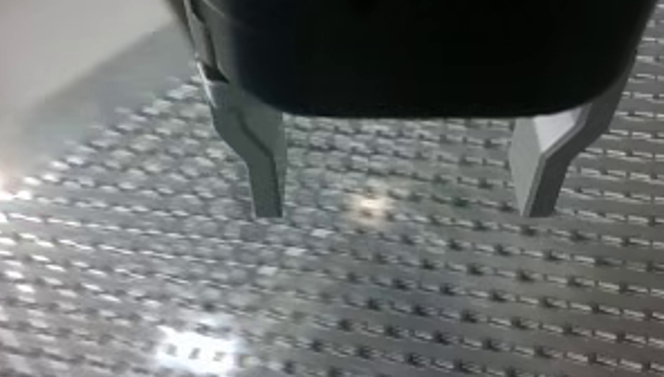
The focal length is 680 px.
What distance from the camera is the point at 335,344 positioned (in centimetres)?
39.5

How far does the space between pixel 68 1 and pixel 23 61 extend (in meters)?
0.165

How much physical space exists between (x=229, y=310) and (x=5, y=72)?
1212 millimetres

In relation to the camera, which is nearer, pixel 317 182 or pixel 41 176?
pixel 317 182

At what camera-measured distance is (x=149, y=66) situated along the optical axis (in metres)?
0.497

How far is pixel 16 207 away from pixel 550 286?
0.348m

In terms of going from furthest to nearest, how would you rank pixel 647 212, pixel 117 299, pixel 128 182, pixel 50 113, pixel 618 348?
pixel 50 113 > pixel 128 182 > pixel 117 299 > pixel 647 212 > pixel 618 348

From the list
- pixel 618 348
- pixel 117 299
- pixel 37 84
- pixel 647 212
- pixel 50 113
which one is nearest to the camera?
pixel 618 348

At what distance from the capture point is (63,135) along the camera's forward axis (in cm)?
48.3

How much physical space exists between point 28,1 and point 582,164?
55.12 inches

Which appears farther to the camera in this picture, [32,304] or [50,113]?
[50,113]

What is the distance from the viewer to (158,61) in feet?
1.632

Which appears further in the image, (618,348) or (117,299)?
(117,299)

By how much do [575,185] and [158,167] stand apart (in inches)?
10.61

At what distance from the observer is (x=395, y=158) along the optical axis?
1.431 feet

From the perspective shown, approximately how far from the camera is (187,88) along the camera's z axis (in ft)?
1.588

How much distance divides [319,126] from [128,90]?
0.144 metres

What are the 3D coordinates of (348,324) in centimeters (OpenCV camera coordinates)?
(1.0, 8.0, 40.1)

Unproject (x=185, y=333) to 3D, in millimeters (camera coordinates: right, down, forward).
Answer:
(-88, 86, 412)

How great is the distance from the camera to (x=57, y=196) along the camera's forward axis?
46.4 centimetres

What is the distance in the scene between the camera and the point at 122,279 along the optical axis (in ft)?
1.417

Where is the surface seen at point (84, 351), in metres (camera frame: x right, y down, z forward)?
(-0.149, 0.098, 0.416)

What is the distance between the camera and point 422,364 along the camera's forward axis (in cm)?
38.5
